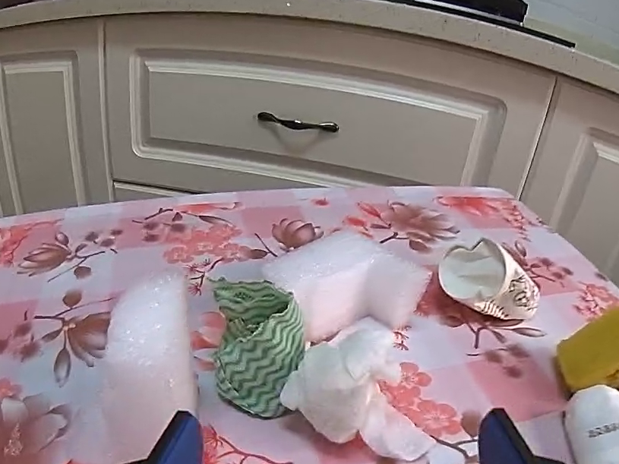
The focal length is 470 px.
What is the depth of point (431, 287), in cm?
36.7
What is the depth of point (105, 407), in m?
0.18
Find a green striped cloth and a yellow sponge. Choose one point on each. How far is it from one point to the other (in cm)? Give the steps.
Green striped cloth: pixel (260, 350), depth ≈ 22.1 cm
Yellow sponge: pixel (615, 346), depth ≈ 26.6 cm
Gap in the image plane ≈ 21.7 cm
Depth gap = 26.6 - 22.1 = 4.5 cm
Total distance = √(gap in the image plane² + depth gap²) = √(21.7² + 4.5²) = 22.2 cm
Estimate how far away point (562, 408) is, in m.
0.28
